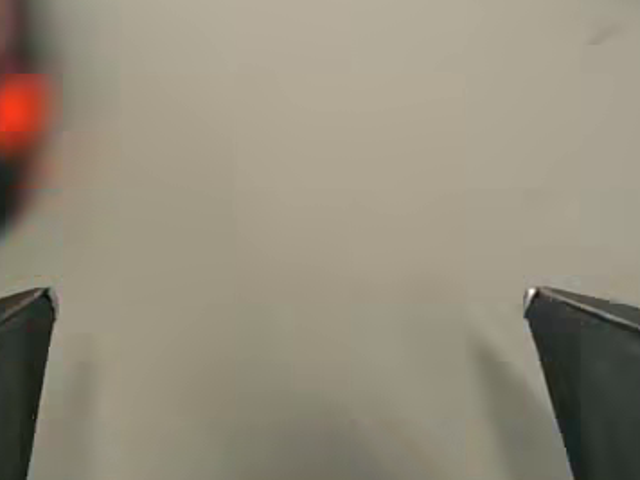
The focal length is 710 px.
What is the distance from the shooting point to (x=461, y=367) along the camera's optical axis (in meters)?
0.12

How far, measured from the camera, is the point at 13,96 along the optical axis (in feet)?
0.48

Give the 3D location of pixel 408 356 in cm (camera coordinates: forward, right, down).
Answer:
(12.1, 1.5, 2.0)

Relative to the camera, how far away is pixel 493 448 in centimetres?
11.2

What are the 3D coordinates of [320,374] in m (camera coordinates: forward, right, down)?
(0.119, 0.000, 0.023)

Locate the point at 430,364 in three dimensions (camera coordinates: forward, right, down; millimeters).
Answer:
(121, 18, 21)

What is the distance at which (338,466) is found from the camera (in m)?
0.11

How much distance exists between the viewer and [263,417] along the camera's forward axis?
11.3cm

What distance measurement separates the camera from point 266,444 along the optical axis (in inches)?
4.34

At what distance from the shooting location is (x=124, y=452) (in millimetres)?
106

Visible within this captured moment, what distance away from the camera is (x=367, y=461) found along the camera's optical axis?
110mm

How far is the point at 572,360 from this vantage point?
9.4 cm

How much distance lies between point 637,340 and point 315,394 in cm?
5.2

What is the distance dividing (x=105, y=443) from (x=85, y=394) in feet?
0.03
